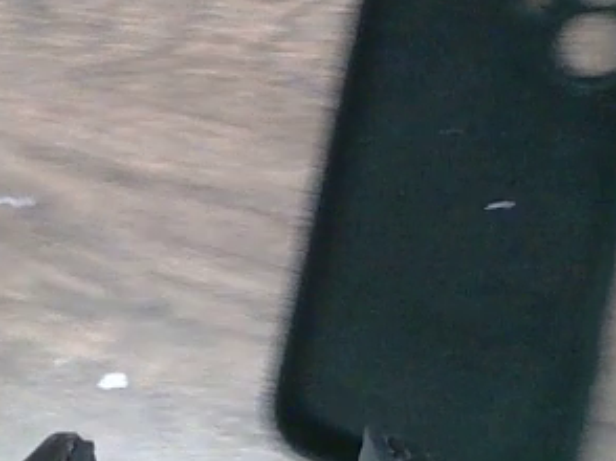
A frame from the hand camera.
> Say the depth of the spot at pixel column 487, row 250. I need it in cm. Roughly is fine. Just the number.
21
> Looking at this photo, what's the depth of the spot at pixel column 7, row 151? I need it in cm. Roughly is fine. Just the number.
26
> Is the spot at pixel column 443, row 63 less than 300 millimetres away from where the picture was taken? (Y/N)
Y
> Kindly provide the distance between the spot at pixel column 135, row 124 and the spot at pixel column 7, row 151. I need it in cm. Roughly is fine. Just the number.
5
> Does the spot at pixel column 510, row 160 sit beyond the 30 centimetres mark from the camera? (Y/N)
N
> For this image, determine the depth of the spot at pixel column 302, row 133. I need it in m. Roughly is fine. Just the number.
0.23
